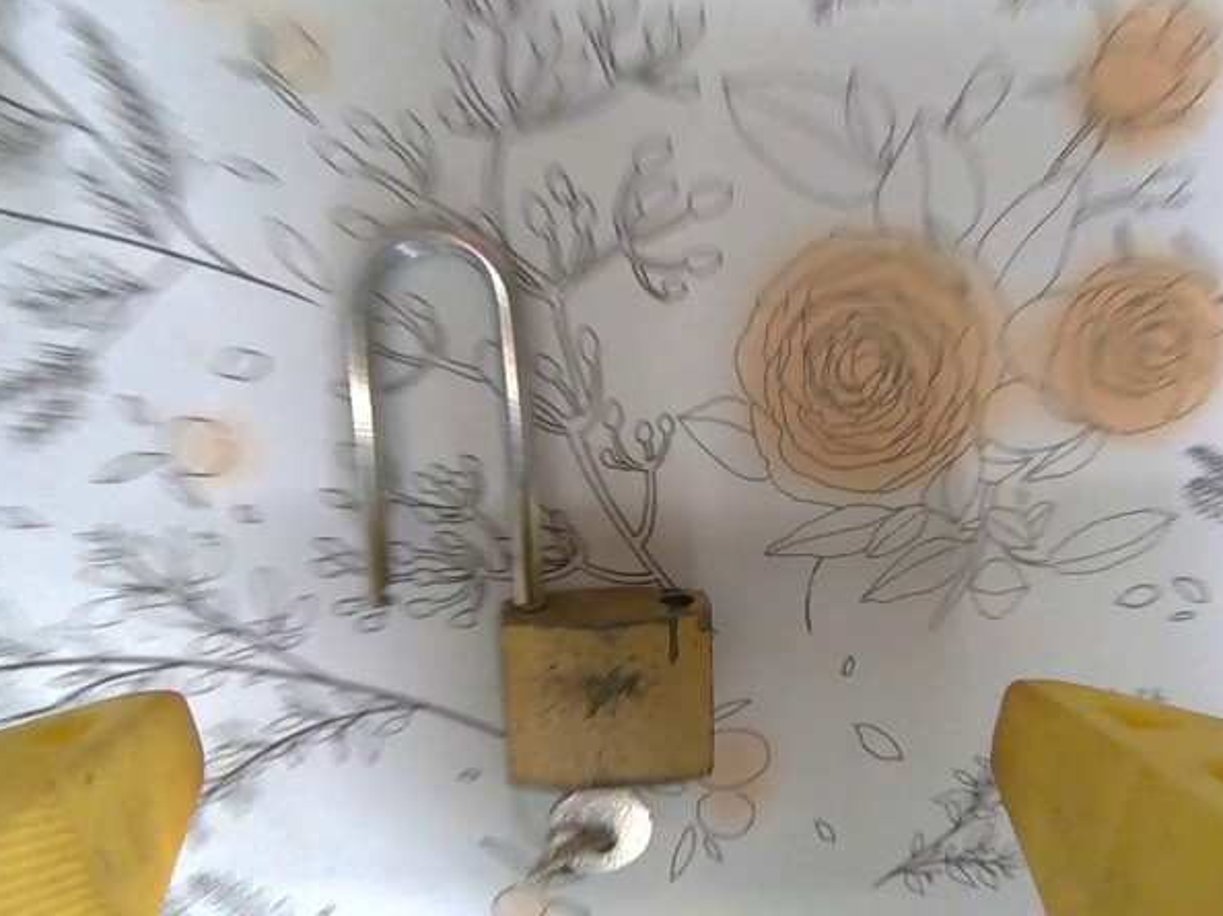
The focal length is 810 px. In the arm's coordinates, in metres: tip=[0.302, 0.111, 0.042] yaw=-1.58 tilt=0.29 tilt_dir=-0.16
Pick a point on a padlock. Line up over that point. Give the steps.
Padlock: pixel (606, 686)
Going straight down, the gripper lands at: (591, 664)
Gap right in the picture ≈ 0.002 m
Gap up in the picture ≈ -0.003 m
Picture right, in the arm's axes = (cos(yaw), sin(yaw)) = (cos(-1.58), sin(-1.58)) = (-0.009, -1.000)
Picture up, in the arm's axes = (-sin(yaw), cos(yaw)) = (1.000, -0.009)
Move = gap right × picture right + gap up × picture up = 0.002 × (-0.009, -1.000) + (-0.003) × (1.000, -0.009) = (-0.003, -0.002) m
New position = tip + move = (0.302, 0.111) + (-0.003, -0.002) = (0.299, 0.109) m
Length of the move = √((-0.003)² + (-0.002)²) = 0.004 m
Lined up to begin with (within 0.02 m)? 0.004 < 0.02, so yes
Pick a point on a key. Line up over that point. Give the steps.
Key: pixel (587, 838)
Going straight down, the gripper lands at: (591, 664)
Gap right in the picture ≈ -0.001 m
Gap up in the picture ≈ -0.031 m
Picture right, in the arm's axes = (cos(yaw), sin(yaw)) = (cos(-1.58), sin(-1.58)) = (-0.009, -1.000)
Picture up, in the arm's axes = (-sin(yaw), cos(yaw)) = (1.000, -0.009)
Move = gap right × picture right + gap up × picture up = -0.001 × (-0.009, -1.000) + (-0.031) × (1.000, -0.009) = (-0.031, 0.001) m
New position = tip + move = (0.302, 0.111) + (-0.031, 0.001) = (0.271, 0.112) m
Length of the move = √((-0.031)² + 0.001²) = 0.031 m
Lined up to begin with (within 0.02 m)? 0.031 ≥ 0.02, so no
